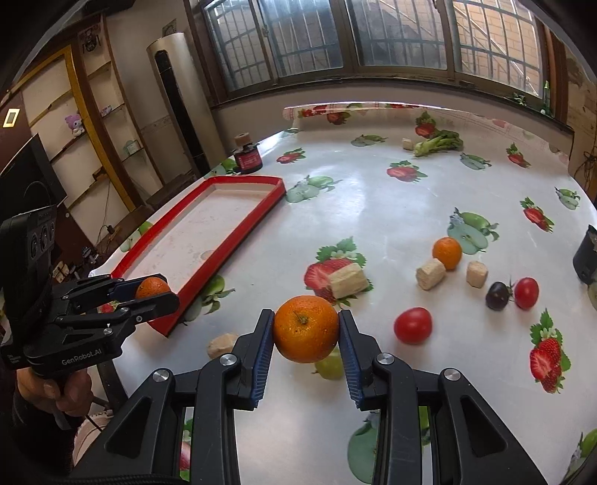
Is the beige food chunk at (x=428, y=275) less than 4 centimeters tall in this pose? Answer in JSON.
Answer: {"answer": true}
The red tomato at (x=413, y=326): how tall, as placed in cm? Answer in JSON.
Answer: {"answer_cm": 2.6}
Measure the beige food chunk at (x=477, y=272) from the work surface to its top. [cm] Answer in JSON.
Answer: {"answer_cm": 1.9}
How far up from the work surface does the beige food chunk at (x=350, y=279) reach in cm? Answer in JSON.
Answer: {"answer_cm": 2.5}
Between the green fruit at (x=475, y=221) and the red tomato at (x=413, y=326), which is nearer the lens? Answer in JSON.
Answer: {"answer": "red tomato"}
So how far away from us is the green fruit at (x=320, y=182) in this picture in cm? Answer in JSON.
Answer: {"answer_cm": 39.4}
